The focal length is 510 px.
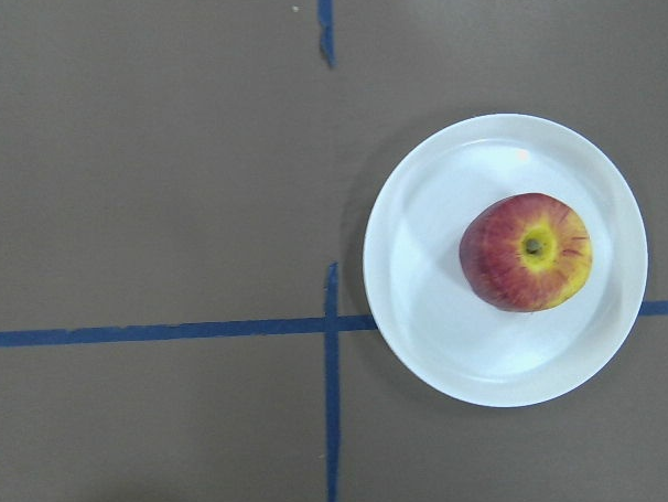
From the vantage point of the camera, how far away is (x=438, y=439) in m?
0.34

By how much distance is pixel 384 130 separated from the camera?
34.2 cm

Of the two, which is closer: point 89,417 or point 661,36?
point 89,417

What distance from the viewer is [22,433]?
32.4 cm

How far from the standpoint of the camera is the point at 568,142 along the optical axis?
33.4 cm

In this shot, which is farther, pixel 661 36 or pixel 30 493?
pixel 661 36

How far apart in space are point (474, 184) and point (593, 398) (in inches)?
6.52

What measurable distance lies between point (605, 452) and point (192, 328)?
0.946 ft

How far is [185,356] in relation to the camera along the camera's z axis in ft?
1.08

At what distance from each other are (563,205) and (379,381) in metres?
0.16

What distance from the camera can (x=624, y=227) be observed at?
1.102ft

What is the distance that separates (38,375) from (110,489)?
8.5 cm

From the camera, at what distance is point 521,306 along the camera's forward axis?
1.004ft

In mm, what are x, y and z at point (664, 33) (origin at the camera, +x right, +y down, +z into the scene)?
(232, -153, 357)

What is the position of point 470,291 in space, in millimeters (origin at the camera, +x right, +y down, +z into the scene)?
(89, 27, 336)

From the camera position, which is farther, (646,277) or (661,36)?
(661,36)

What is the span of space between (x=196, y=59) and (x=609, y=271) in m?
0.30

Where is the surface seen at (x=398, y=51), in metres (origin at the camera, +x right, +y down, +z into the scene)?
(0.043, -0.134, 0.344)

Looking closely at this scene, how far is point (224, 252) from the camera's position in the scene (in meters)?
0.33

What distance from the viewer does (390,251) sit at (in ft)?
1.09

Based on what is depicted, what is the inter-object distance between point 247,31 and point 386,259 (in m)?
0.18
